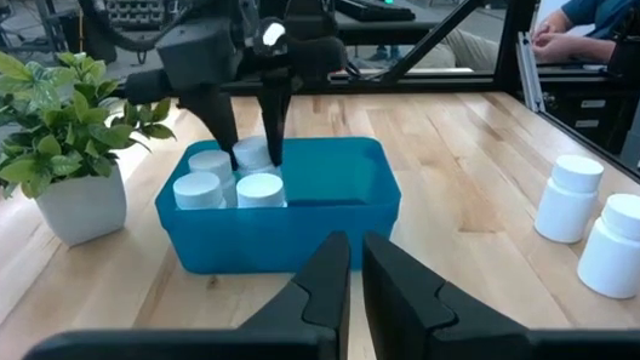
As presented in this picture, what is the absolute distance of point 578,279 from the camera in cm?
31.3

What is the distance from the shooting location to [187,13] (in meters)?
0.280

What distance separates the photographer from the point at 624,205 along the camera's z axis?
0.280 m

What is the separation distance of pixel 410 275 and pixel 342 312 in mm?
19

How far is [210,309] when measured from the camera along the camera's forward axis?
29.4 centimetres

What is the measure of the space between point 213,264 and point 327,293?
270mm

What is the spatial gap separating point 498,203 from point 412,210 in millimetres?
94

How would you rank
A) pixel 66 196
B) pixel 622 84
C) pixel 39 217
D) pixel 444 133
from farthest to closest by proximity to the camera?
1. pixel 622 84
2. pixel 444 133
3. pixel 39 217
4. pixel 66 196

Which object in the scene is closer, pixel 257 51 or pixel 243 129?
pixel 257 51

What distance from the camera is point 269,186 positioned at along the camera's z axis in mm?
300

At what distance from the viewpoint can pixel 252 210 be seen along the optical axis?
285 millimetres

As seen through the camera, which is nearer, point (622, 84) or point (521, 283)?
point (521, 283)

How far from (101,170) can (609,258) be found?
397mm

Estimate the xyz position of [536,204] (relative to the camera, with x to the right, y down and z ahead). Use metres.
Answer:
(0.226, 0.025, 0.409)

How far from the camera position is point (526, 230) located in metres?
0.365

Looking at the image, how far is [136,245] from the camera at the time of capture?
35.9 cm

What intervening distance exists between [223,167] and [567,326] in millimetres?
290

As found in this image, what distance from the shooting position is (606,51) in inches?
33.86

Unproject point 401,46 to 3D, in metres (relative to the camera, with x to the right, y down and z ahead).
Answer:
(0.242, -0.396, 1.162)

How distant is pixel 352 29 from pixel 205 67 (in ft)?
3.211

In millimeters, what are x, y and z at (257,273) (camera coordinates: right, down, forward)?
(-52, 78, 327)

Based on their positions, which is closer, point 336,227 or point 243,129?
point 336,227

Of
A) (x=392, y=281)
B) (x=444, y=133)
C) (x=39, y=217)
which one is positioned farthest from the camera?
(x=444, y=133)
